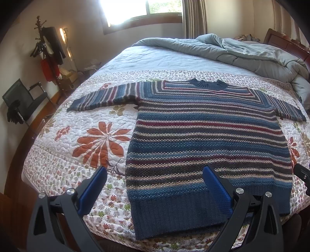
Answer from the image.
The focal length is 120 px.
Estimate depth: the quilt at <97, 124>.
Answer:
36.8 cm
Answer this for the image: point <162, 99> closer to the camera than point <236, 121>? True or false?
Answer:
false
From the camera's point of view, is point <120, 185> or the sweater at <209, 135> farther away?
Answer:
the sweater at <209, 135>
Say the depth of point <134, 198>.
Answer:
20.5 cm
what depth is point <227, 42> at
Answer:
68.6 cm
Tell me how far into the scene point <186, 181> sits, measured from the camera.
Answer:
21.6 cm
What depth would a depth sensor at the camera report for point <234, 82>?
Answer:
47.3 cm
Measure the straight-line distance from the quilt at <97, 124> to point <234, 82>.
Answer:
65.5 cm
